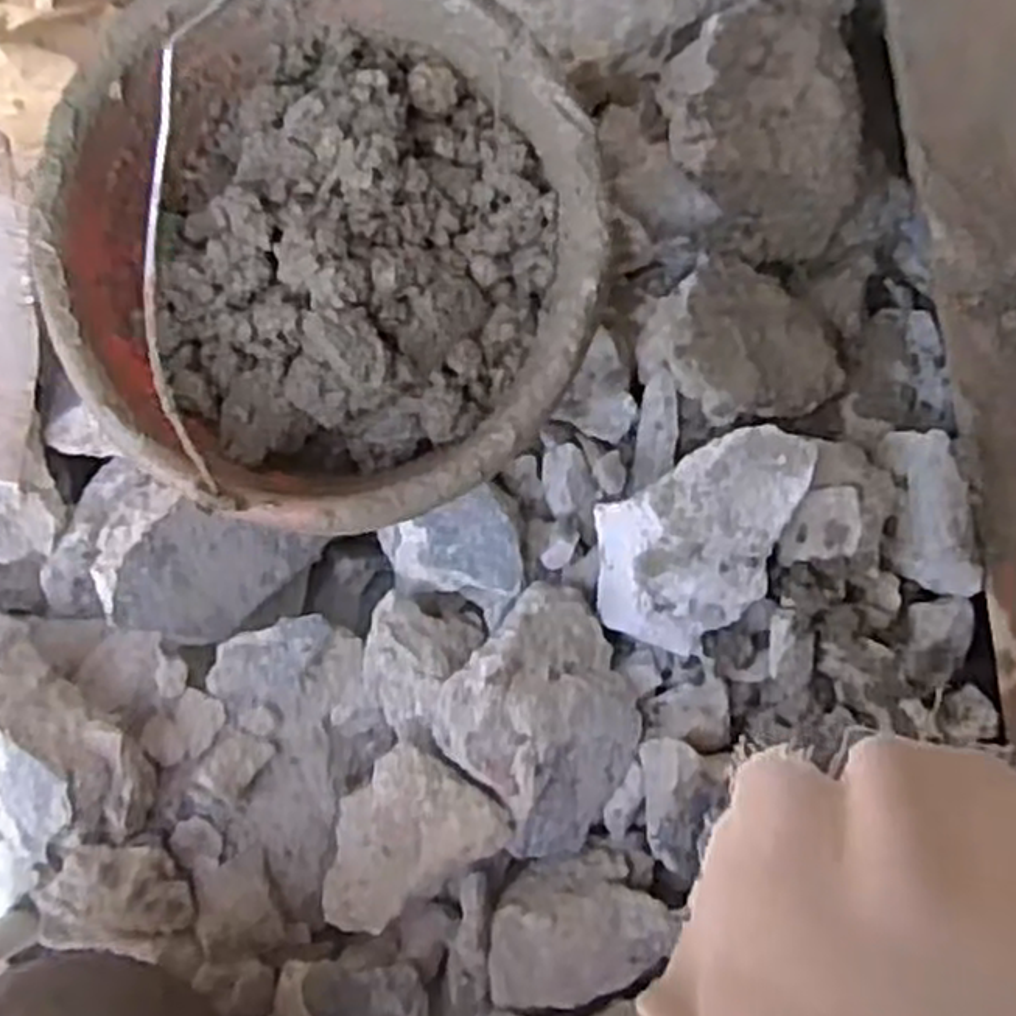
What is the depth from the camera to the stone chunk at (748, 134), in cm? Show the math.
Edges: (761, 0), (761, 265)
True size parallel to the image plane ≈ 15.6 cm
Apparent size = 265 - 0 = 265 px
Focal length ≈ 1080 px
Depth = focal length · true size / apparent size = 1080 · 15.6 / 265 = 63.6 cm
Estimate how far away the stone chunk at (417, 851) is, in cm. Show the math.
Edges: (325, 921), (502, 806)
True size parallel to the image plane ≈ 11.3 cm
Apparent size = √((502 - 325)² + (921 - 806)²) = 211 px
Depth = focal length · true size / apparent size = 1080 · 11.3 / 211 = 57.8 cm
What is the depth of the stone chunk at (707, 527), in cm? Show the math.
Edges: (695, 449), (695, 652)
True size parallel to the image plane ≈ 10.8 cm
Apparent size = 652 - 449 = 203 px
Depth = focal length · true size / apparent size = 1080 · 10.8 / 203 = 57.5 cm
